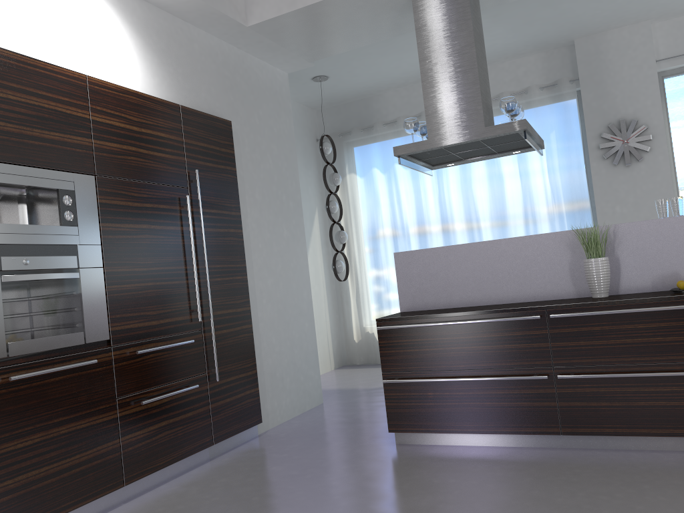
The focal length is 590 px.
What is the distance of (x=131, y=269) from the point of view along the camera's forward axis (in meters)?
3.61

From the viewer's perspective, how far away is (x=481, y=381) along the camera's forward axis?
145 inches

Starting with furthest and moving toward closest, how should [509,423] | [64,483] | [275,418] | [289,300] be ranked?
1. [289,300]
2. [275,418]
3. [509,423]
4. [64,483]

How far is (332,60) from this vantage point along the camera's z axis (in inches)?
251

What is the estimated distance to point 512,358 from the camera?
11.8 ft

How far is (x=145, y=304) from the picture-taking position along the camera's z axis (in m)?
3.69

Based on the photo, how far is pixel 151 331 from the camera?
12.1 ft

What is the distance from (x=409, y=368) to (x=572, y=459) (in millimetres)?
1099

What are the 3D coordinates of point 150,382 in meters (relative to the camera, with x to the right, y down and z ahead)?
(-1.18, 0.77, 3.64)

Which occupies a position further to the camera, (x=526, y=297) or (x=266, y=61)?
(x=266, y=61)

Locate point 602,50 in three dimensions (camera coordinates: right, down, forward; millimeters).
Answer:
(2822, -2229, 6408)

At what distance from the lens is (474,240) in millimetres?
7122

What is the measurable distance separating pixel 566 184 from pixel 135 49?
15.7 ft

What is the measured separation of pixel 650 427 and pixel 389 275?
179 inches

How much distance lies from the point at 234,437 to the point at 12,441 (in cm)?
180

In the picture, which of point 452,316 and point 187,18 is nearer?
point 452,316

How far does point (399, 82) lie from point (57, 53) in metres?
4.69

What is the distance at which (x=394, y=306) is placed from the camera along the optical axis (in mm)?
7595

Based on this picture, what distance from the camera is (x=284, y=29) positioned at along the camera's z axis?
478cm

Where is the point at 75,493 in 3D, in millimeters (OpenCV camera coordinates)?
(-1392, 1235, 3090)

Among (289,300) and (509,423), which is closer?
(509,423)

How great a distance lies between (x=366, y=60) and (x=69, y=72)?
148 inches

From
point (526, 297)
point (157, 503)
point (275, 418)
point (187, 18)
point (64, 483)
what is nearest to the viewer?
point (64, 483)
